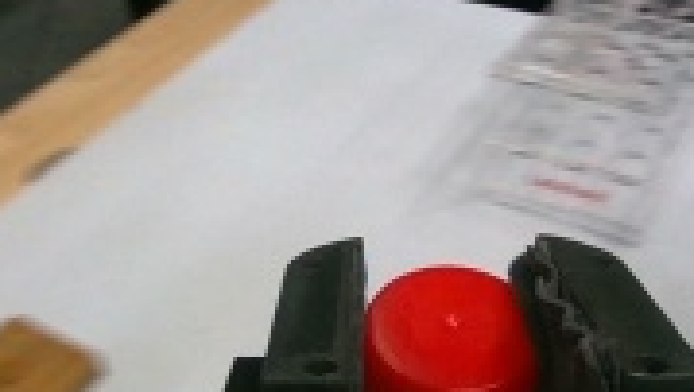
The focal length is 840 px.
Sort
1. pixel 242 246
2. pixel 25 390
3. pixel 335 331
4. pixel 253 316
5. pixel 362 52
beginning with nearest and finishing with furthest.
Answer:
pixel 335 331 → pixel 25 390 → pixel 253 316 → pixel 242 246 → pixel 362 52

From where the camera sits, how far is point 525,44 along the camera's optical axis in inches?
15.56

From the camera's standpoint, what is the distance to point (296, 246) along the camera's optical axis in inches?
15.76

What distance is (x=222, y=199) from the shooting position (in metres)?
0.432

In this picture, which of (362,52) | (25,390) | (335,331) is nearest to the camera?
(335,331)

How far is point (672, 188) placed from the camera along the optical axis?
41.6 centimetres

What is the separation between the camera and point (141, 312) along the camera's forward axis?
0.371 metres

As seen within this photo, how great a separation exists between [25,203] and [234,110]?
0.419 ft

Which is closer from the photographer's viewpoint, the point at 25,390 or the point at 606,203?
the point at 25,390

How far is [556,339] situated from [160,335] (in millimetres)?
297

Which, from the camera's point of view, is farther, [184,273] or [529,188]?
[529,188]

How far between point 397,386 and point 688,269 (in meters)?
0.321

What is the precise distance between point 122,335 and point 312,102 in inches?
7.69

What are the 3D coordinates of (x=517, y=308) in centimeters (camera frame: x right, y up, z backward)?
(1.9, -1.2, -9.1)

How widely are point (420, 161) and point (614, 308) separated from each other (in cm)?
36.7

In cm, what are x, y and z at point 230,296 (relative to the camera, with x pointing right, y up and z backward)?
(-5.2, -4.5, -37.5)

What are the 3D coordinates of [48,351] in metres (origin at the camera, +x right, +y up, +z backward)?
(-0.085, -0.045, -0.239)

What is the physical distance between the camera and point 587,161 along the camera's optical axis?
426 millimetres

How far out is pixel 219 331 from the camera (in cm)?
35.9

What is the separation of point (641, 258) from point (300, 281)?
1.042ft

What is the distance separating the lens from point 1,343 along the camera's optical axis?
0.795 feet

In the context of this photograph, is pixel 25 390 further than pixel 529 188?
No

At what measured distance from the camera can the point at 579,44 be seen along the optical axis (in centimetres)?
39.2
